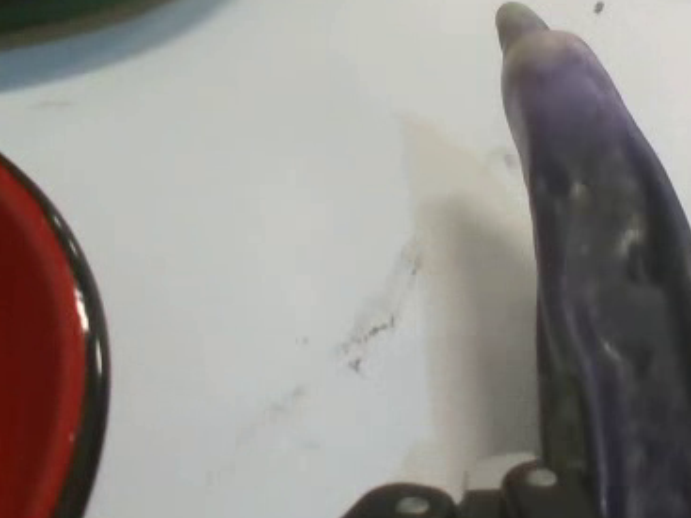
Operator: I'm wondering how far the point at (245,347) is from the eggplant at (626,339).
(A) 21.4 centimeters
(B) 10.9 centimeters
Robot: B
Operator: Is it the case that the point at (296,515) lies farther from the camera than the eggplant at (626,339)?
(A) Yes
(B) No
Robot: A
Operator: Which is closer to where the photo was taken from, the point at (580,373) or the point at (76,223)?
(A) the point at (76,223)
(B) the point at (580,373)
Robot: B
